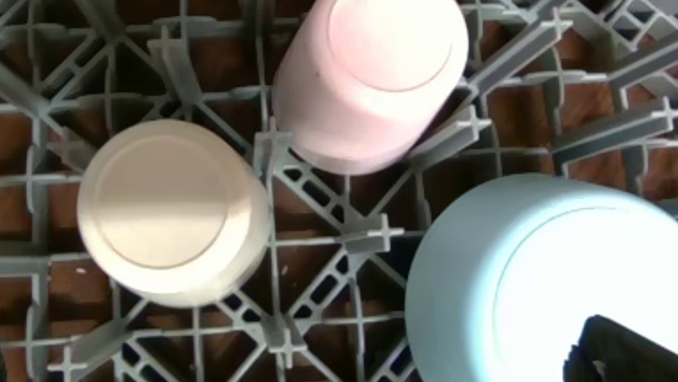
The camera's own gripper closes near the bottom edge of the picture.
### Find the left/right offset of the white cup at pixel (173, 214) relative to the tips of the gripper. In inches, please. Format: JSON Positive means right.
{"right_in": -1.4}

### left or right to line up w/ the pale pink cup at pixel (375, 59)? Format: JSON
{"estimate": "right"}

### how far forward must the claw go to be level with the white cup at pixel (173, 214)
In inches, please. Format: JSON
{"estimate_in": 3.6}

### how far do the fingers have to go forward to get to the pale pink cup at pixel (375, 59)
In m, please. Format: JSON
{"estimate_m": 0.126}

